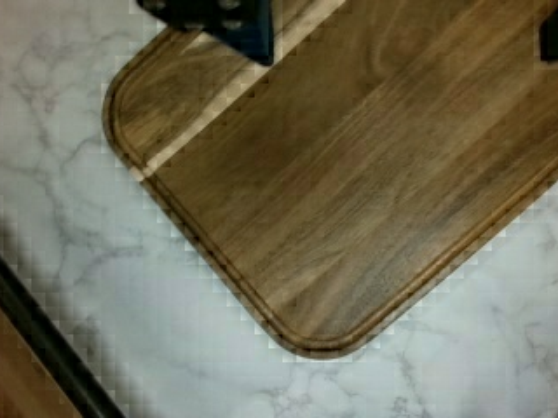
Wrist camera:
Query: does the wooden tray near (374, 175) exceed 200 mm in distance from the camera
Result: yes
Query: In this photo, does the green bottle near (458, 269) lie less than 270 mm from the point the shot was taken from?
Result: I can't spot any green bottle.
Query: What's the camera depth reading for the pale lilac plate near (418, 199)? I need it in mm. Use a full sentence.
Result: No pale lilac plate in view, so I can't say.
